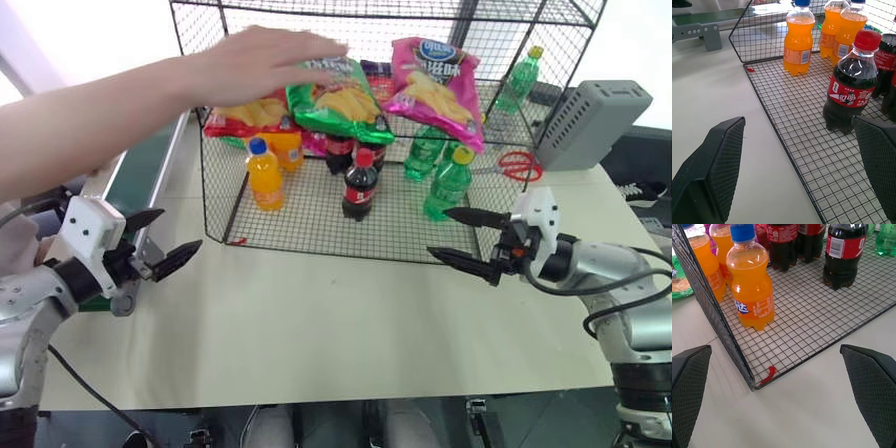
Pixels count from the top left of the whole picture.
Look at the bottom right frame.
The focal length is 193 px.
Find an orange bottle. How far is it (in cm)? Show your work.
Pixel: (750, 280)
Edges: (732, 278), (766, 273)
Apparent size = sqrt((766 - 732)**2 + (278 - 273)**2) = 34 px
Actual size ~ 4.7 cm
Depth = focal length * actual size / apparent size = 193 * 4.7 / 34 = 26.7 cm
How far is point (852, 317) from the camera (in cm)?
31.2
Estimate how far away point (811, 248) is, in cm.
40.9
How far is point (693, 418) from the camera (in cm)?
7.7
